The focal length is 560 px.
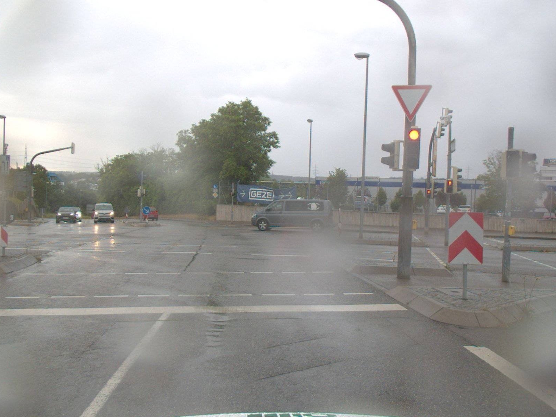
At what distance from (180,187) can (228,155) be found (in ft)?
76.5

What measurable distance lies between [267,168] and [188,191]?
1843cm

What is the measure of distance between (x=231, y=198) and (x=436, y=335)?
4668cm

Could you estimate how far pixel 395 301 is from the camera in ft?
29.0

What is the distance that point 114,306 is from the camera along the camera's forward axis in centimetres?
833

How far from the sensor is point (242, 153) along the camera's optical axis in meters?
55.1

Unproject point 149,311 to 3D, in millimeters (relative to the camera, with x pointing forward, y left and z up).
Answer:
(7922, 1827, -1395)

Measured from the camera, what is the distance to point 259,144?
54.0 metres

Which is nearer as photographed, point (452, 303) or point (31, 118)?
point (452, 303)

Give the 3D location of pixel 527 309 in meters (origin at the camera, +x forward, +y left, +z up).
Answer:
(8.20, -3.59, -1.38)

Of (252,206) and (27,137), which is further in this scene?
(252,206)

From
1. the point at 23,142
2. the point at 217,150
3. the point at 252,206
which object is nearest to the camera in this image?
the point at 23,142

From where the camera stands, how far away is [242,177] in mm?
53437

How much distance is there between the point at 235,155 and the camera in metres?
54.6

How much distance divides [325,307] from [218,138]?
49529 millimetres

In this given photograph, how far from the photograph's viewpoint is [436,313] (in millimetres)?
8225

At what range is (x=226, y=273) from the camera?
12.6 metres

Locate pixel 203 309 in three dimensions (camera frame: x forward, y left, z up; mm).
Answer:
(8120, 1089, -1400)

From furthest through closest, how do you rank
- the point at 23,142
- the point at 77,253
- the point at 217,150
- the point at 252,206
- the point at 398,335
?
the point at 217,150 > the point at 252,206 > the point at 77,253 > the point at 23,142 > the point at 398,335

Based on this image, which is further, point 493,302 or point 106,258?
point 106,258

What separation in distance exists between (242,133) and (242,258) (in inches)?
1481

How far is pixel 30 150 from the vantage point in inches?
459

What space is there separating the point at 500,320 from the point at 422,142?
8.79 ft
